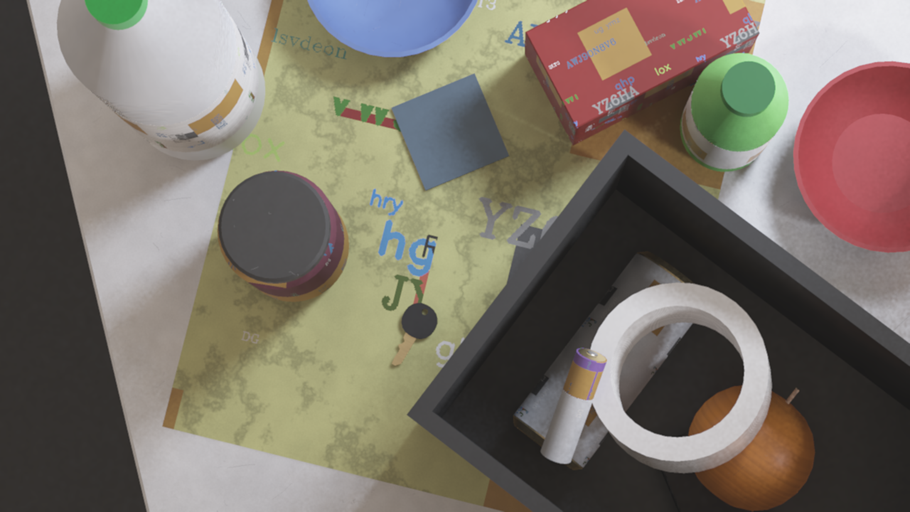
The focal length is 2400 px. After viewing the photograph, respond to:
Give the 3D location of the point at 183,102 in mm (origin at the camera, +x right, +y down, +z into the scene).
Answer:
(-148, -84, 1313)

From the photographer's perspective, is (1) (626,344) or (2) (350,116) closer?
(1) (626,344)

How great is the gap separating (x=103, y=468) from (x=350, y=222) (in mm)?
781

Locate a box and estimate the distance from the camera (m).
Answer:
(630, 55), 1.437 m

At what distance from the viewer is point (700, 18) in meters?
1.437

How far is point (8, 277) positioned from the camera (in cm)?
223.4

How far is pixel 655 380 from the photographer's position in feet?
4.903

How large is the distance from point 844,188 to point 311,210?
34.8 cm

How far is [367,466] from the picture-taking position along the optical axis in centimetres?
149.7

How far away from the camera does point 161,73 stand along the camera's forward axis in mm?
1268

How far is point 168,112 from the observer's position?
1.322 metres

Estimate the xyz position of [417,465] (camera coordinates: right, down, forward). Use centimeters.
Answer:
(-2.3, 13.0, 149.7)

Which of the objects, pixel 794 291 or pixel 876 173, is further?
pixel 876 173

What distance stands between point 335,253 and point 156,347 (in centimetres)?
15.8

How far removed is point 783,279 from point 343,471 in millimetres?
316

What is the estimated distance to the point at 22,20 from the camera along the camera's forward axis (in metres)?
2.255

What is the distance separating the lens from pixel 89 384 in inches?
87.53
